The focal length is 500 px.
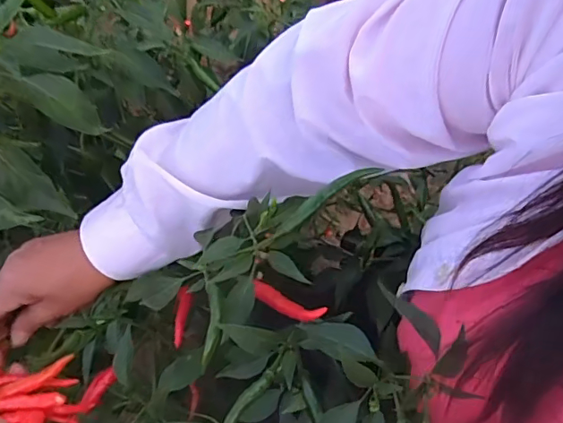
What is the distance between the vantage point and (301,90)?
1.033 feet

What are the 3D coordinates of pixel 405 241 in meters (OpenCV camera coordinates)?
(0.113, 0.028, 0.456)

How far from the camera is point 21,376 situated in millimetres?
343

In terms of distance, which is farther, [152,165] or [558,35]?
[152,165]

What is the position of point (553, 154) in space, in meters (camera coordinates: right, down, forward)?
(0.112, -0.023, 0.203)

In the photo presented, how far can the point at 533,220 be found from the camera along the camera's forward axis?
0.205 metres

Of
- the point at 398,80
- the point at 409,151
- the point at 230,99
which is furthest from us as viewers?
the point at 230,99

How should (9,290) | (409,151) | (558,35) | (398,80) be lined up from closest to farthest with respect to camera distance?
1. (558,35)
2. (398,80)
3. (409,151)
4. (9,290)

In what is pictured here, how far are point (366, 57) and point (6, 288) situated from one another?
31.7cm

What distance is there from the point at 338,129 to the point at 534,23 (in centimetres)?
13.7

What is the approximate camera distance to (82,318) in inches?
15.57

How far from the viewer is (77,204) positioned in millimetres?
731

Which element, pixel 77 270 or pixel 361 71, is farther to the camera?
pixel 77 270

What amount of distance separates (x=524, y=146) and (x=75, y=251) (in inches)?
13.55

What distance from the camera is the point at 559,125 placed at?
0.199 m

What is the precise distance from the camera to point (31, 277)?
1.304 ft

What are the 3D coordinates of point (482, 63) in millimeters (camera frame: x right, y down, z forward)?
(105, -77, 258)

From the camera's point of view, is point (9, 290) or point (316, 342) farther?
point (9, 290)

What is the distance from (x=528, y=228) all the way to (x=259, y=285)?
0.190 m

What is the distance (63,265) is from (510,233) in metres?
0.336

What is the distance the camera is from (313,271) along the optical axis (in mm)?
467

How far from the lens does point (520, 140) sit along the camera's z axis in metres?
0.220

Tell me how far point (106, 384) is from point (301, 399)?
0.159 meters
